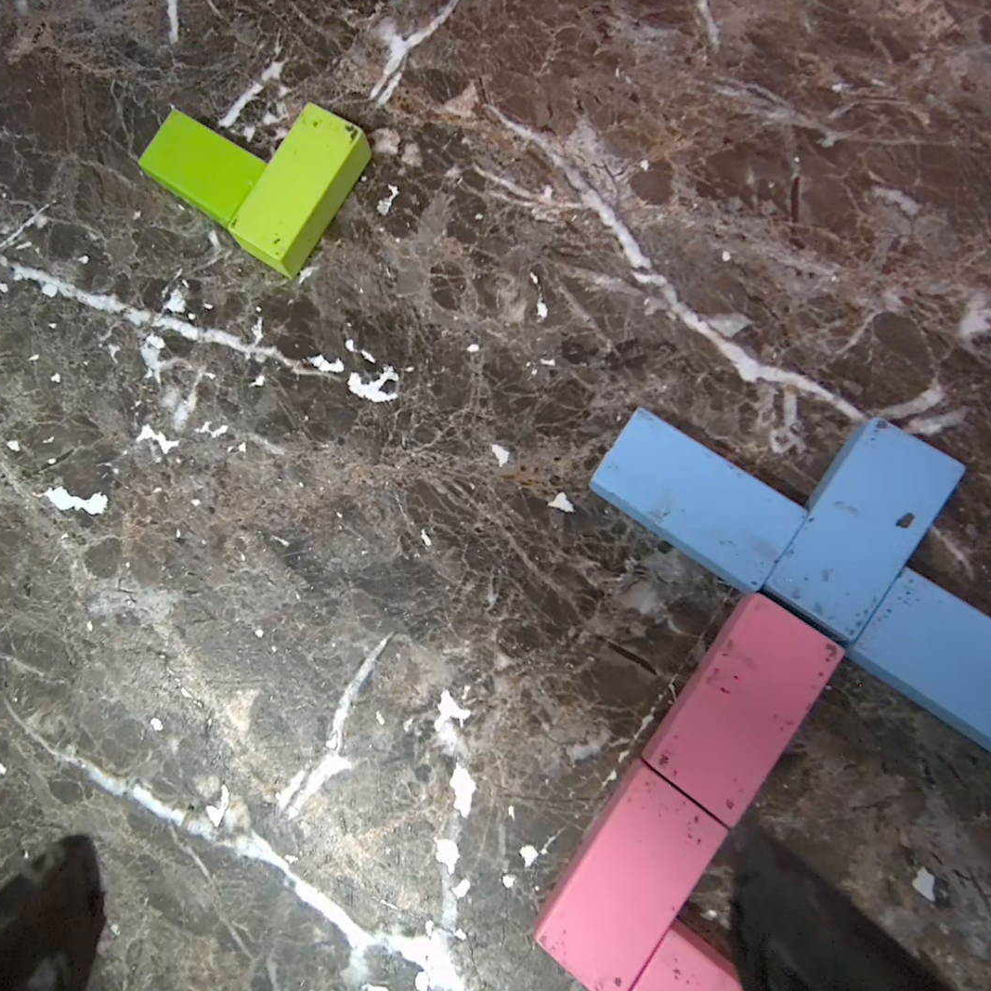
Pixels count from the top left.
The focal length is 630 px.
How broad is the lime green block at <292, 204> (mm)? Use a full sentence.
The width across the lime green block at <292, 204> works out to 33mm.
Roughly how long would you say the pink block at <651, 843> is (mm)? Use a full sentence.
From one end to the other, the pink block at <651, 843> is roughly 60mm.
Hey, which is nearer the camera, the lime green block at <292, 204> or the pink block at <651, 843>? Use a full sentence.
Of the lime green block at <292, 204> and the pink block at <651, 843>, the one in front from the camera's view is the pink block.
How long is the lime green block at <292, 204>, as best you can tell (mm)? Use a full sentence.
The estimated length of the lime green block at <292, 204> is 62mm.
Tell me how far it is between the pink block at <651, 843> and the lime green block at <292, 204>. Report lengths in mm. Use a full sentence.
Going straight from the pink block at <651, 843> to the lime green block at <292, 204> covers 248mm.
